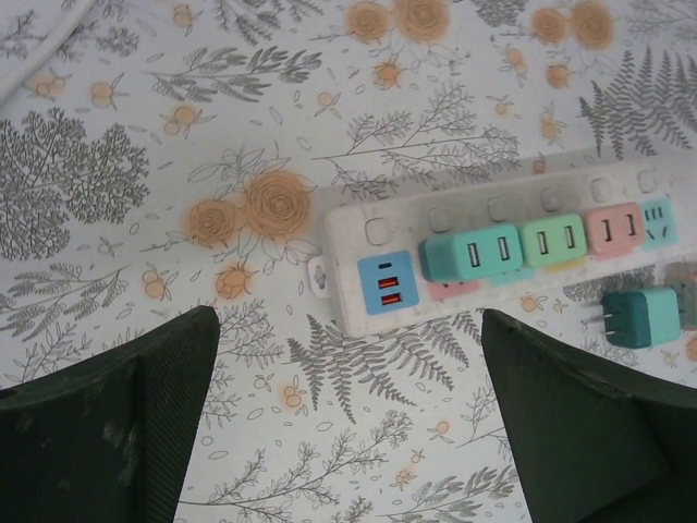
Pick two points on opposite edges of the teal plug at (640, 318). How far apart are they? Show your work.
Physical span ≈ 4.1 cm
Edge pixels: (638, 290), (644, 347)
Apparent span = √((644 − 638)² + (347 − 290)²) = 57 px
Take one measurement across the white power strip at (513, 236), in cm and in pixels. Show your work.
Physical span ≈ 7.4 cm
Edge pixels: (505, 182), (523, 294)
Apparent span = √((523 − 505)² + (294 − 182)²) = 113 px
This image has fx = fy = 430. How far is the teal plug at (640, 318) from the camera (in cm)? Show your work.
Depth = focal length × physical span ÷ apparent span = 430 × 4.1 ÷ 57 = 30.9 cm
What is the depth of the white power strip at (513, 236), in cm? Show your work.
Depth = focal length × physical span ÷ apparent span = 430 × 7.4 ÷ 113 = 28.2 cm
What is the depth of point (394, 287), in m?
0.258
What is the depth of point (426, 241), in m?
0.264
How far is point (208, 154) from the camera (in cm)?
26.4
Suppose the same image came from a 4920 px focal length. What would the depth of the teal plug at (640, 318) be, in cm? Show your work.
Depth = focal length × physical span ÷ apparent span = 4920 × 4.1 ÷ 57 = 353.9 cm
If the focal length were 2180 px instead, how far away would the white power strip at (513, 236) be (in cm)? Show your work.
Depth = focal length × physical span ÷ apparent span = 2180 × 7.4 ÷ 113 = 142.8 cm
